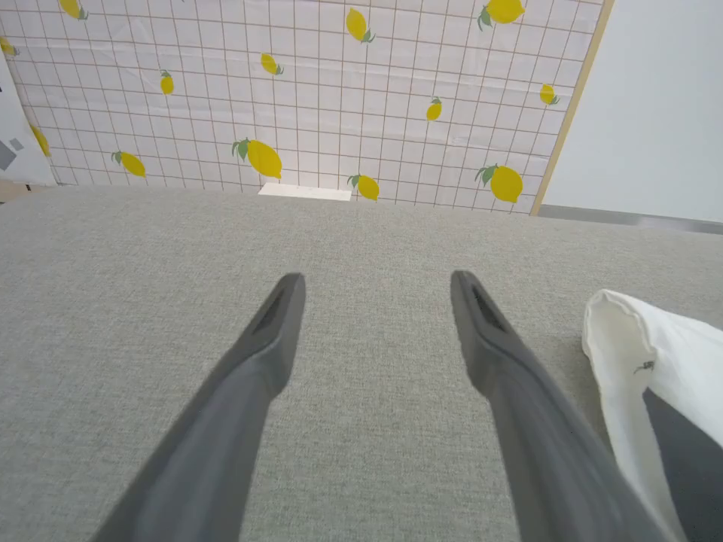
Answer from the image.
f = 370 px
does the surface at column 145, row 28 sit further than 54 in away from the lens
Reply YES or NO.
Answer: NO.
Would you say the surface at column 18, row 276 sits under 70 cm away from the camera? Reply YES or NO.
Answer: YES.
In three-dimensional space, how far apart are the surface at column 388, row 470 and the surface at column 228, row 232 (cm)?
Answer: 24.1 cm.
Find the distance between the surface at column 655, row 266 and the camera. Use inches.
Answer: 13.1 in.
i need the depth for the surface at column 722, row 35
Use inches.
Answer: 30.6 in.
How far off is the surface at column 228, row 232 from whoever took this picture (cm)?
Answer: 33.2 cm.
